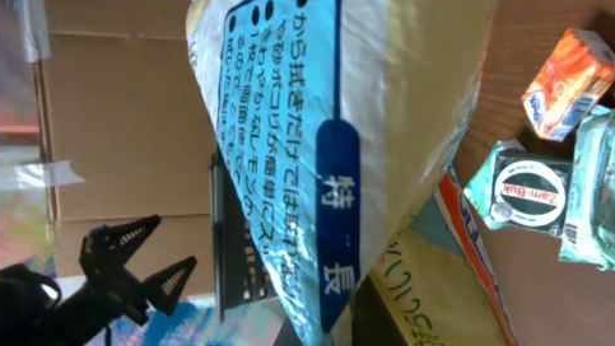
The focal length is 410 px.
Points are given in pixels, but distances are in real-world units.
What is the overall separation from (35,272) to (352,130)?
575 millimetres

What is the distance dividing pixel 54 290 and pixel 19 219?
474mm

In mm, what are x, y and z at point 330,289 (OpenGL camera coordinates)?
(4, -19, -68)

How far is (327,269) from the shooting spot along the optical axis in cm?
6.9

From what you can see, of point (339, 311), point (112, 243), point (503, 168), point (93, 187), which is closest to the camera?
point (339, 311)

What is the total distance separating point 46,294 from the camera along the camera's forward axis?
0.511 meters

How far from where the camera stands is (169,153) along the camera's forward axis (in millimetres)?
919

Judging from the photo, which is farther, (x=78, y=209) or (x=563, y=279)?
(x=78, y=209)

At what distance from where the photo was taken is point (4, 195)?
2.859 ft

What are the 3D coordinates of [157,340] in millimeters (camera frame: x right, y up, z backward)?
(-368, -411, -1047)

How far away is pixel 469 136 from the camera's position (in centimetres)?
46.5

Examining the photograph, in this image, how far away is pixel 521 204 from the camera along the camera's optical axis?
339 millimetres

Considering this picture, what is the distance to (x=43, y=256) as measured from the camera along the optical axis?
919mm

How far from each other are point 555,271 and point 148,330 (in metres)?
0.956

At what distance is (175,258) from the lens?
3.208ft

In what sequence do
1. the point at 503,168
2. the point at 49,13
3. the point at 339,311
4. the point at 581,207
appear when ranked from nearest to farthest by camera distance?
the point at 339,311 < the point at 581,207 < the point at 503,168 < the point at 49,13

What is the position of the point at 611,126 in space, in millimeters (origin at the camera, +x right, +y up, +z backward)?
(202, 31, -261)

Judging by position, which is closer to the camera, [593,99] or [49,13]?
[593,99]

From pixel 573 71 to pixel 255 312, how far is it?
0.961 meters

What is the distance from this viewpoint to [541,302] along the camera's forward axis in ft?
1.215

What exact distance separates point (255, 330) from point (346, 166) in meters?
1.110

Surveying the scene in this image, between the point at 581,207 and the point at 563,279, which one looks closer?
the point at 581,207

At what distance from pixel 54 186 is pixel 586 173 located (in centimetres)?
94.6
